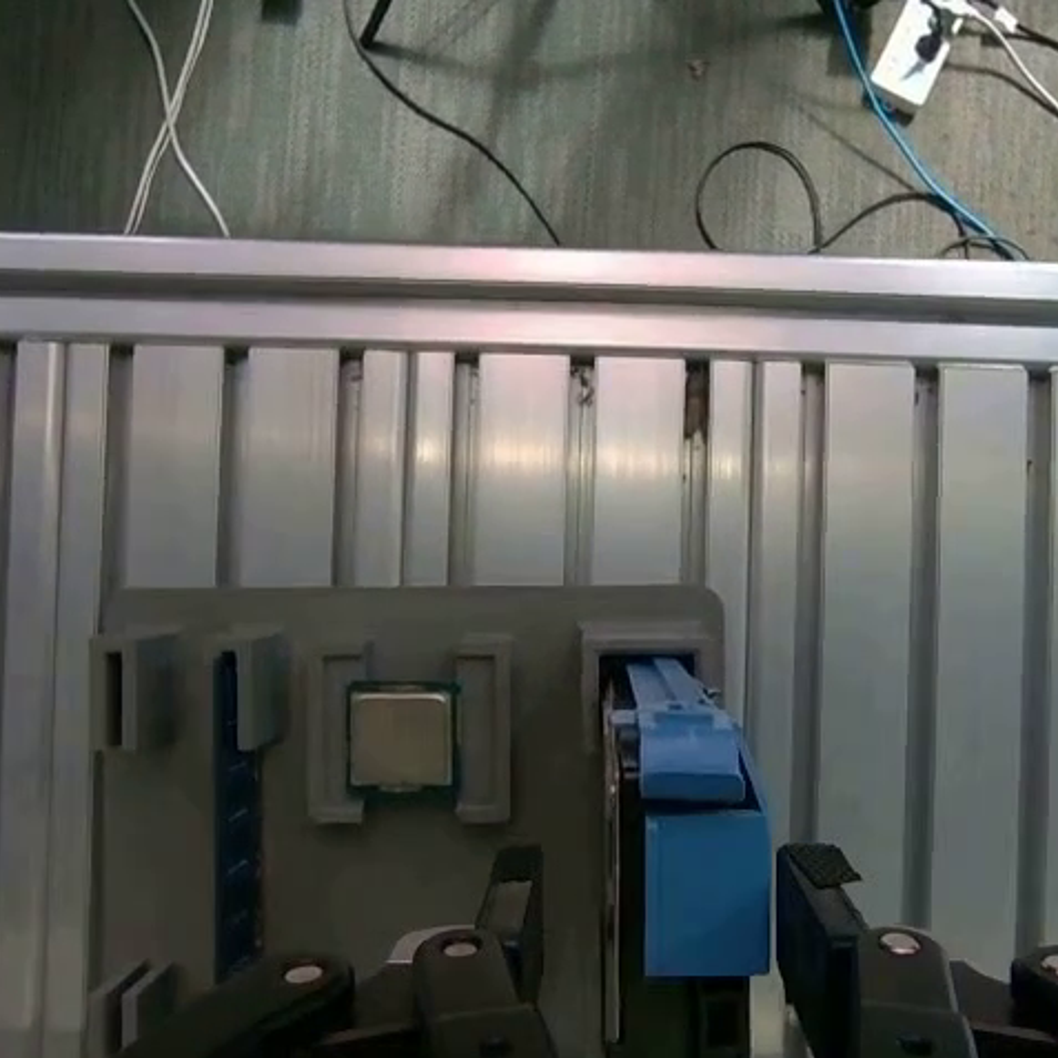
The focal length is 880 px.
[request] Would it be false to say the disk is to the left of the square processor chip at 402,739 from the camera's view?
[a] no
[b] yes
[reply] b
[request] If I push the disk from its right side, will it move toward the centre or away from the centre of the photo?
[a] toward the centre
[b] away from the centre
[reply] a
